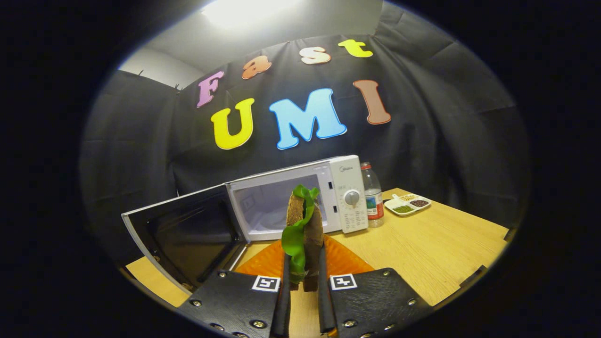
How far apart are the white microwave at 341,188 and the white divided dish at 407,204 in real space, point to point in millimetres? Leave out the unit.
293
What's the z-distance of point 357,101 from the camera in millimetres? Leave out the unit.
674
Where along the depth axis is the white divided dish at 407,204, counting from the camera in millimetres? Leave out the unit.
434
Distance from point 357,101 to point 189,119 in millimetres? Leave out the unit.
1104
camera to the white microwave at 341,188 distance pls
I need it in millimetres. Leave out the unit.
371
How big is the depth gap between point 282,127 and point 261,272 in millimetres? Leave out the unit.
672
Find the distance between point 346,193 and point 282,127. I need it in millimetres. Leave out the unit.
525
